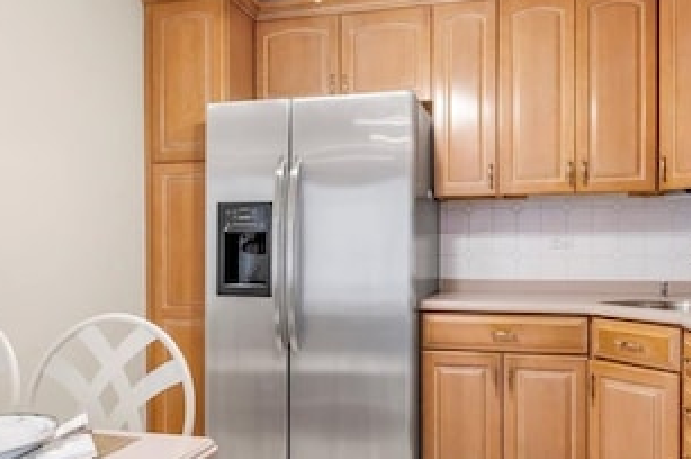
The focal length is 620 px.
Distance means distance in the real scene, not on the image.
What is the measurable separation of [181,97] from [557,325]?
79.1 inches

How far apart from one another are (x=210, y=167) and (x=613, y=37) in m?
1.87

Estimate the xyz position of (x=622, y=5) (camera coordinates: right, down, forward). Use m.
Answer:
(1.24, -0.99, 2.70)

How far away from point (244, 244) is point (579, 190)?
151 centimetres

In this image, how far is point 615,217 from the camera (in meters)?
2.96

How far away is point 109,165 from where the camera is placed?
280 cm

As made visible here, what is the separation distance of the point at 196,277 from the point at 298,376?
0.75 m

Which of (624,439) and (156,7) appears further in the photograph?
(156,7)

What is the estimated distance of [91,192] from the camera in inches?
106

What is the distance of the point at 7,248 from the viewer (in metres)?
2.25

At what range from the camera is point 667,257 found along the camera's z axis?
2.86m

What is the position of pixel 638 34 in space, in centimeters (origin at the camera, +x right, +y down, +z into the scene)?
(130, -86, 268)

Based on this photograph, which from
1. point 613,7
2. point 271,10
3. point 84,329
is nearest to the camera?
point 84,329

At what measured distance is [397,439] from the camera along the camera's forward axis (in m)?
2.47

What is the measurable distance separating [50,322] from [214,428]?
2.59 feet

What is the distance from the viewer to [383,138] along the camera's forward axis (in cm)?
252

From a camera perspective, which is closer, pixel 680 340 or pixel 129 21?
pixel 680 340

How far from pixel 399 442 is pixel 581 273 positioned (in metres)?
1.26

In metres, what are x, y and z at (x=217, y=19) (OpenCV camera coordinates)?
(-0.59, -0.99, 2.98)

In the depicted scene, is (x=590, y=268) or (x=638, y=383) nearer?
(x=638, y=383)

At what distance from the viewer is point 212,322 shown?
8.83 feet

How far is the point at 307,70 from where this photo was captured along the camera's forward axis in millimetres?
3134

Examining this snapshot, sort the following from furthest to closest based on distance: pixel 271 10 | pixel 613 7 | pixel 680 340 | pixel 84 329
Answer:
pixel 271 10 → pixel 613 7 → pixel 680 340 → pixel 84 329
